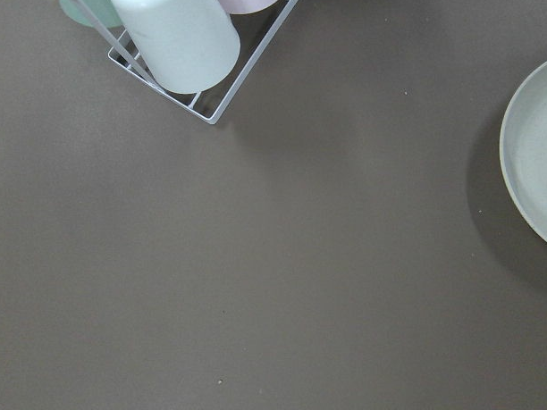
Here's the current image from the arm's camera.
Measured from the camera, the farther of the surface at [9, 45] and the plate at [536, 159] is the surface at [9, 45].
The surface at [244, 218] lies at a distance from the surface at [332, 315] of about 12.1 centimeters.
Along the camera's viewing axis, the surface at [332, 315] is 37.5 centimeters out.
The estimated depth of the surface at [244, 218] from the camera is 39.7 centimeters.
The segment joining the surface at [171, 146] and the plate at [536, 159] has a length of 34.1 centimeters.
